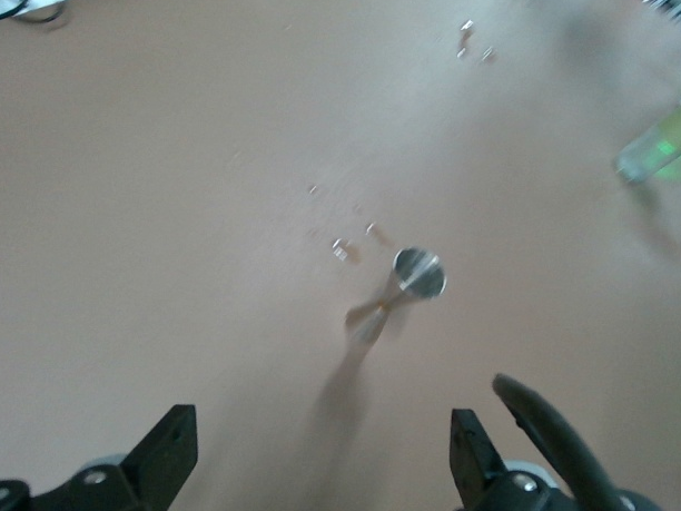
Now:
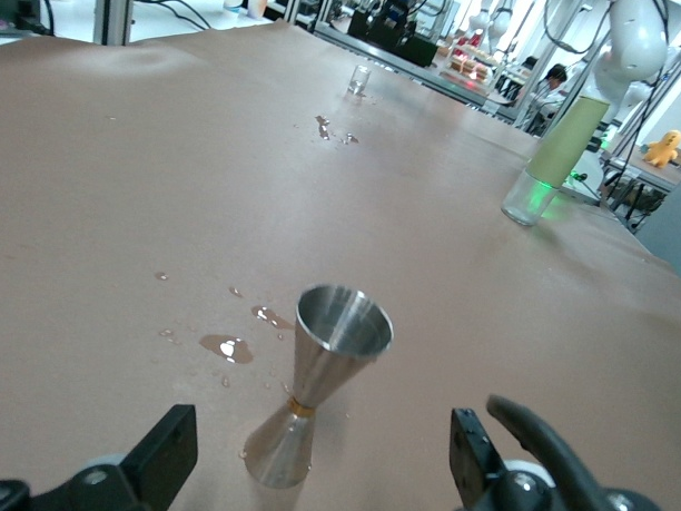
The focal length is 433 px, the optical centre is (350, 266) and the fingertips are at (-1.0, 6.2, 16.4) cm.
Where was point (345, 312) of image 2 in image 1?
[421, 268]
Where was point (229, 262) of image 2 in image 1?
[357, 183]
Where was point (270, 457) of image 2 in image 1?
[359, 326]
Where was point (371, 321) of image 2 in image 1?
[434, 277]
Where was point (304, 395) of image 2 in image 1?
[387, 301]
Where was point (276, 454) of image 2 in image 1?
[361, 326]
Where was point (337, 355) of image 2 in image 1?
[405, 293]
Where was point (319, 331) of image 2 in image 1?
[404, 273]
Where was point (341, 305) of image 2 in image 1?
[419, 263]
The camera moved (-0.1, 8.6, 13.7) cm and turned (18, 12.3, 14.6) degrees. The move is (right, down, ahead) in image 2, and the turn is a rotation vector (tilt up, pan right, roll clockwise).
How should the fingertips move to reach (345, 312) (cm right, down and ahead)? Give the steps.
In image 1: (421, 268)
Lens distortion: small
Corrected for the turn = (421, 268) rotated by (-18, -12.3, -14.6) degrees = (345, 400)
Parallax in y = 400 - 312 = 88 px
Pixels from centre = 400 - 266 = 134 px
Depth = (focal length · move down - pixels from centre · move ahead) / parallax = (433 · 8.6 - 134 · 13.7) / 88 = (3723.8 - 1835.8) / 88 = 1888 / 88 = 21.5 cm
Right of the camera = (x - centre x) · depth / focal length = (345 - 350) · 21.5 / 433 = -0.2 cm
Down from the camera = (y - centre y) · depth / focal length = (312 - 266) · 21.5 / 433 = 2.3 cm
Offset = (right, down, depth) - fingertips = (-0.2, 2.3, 21.5) - (-1.0, 6.2, 16.4) = (0.8, -3.9, 5.1) cm
Between the fingers? no
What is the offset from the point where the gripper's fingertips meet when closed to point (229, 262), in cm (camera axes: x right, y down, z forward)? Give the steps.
In image 1: (357, 183)
Lens distortion: small
Corrected for the turn = (357, 183) rotated by (-18, -12.3, -14.6) degrees = (259, 332)
Parallax in y = 332 - 262 = 70 px
Pixels from centre = 332 - 266 = 66 px
Depth = (focal length · move down - pixels from centre · move ahead) / parallax = (433 · 8.6 - 66 · 13.7) / 70 = (3723.8 - 904.2) / 70 = 2819.6 / 70 = 40.3 cm
Right of the camera = (x - centre x) · depth / focal length = (229 - 350) · 40.3 / 433 = -11.3 cm
Down from the camera = (y - centre y) · depth / focal length = (262 - 266) · 40.3 / 433 = -0.4 cm
Offset = (right, down, depth) - fingertips = (-11.3, -0.4, 40.3) - (-1.0, 6.2, 16.4) = (-10.3, -6.6, 23.9) cm
Between the fingers? no
